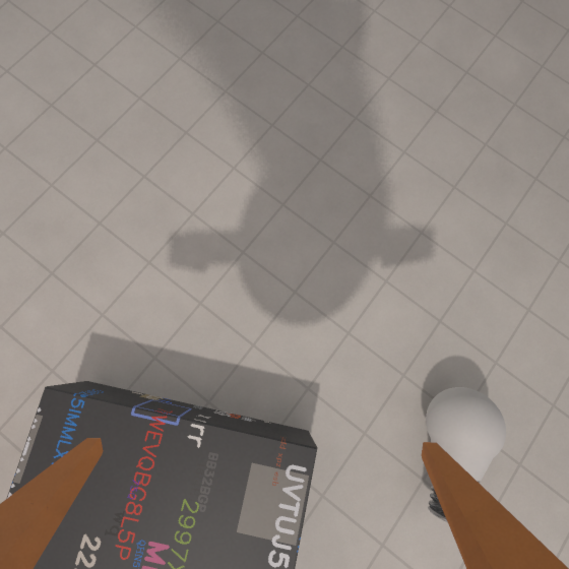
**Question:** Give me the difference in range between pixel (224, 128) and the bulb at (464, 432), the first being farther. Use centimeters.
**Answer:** ~7.7 centimetres

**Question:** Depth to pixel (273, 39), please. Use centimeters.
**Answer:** ~29.8 centimetres

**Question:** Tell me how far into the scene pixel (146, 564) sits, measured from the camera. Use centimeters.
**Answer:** ~17.8 centimetres

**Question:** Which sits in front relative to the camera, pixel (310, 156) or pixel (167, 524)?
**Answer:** pixel (167, 524)

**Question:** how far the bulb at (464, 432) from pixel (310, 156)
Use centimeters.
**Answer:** ~21.5 centimetres

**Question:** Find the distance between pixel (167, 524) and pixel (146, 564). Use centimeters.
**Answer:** ~2.0 centimetres

